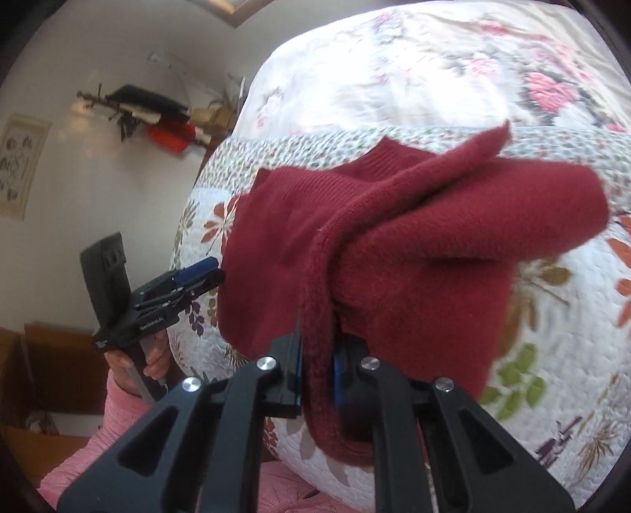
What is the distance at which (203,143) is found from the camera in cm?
205.8

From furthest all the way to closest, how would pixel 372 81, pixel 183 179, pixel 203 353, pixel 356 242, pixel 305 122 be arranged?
pixel 183 179, pixel 305 122, pixel 372 81, pixel 203 353, pixel 356 242

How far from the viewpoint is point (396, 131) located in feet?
1.089

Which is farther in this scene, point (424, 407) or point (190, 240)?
point (190, 240)

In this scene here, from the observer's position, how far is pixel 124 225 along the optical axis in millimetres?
1730

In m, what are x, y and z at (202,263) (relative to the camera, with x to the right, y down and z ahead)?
(-0.152, 0.005, 0.297)

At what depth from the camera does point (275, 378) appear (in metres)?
0.076

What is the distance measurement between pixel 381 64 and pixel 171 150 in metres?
2.182

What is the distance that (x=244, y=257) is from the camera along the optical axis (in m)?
0.320

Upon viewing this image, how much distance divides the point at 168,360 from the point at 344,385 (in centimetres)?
27.9

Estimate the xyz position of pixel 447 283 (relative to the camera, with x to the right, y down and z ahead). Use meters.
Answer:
(0.080, 0.015, 0.132)

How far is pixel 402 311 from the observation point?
135 millimetres

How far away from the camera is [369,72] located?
56.5 cm

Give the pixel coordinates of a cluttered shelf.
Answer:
(157, 115)

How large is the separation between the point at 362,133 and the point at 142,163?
2316 millimetres

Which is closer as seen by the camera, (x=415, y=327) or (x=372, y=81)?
(x=415, y=327)

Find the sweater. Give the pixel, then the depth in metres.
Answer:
(394, 245), 0.120 metres

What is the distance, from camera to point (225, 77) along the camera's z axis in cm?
184.7

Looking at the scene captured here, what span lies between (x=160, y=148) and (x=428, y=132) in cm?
245.1
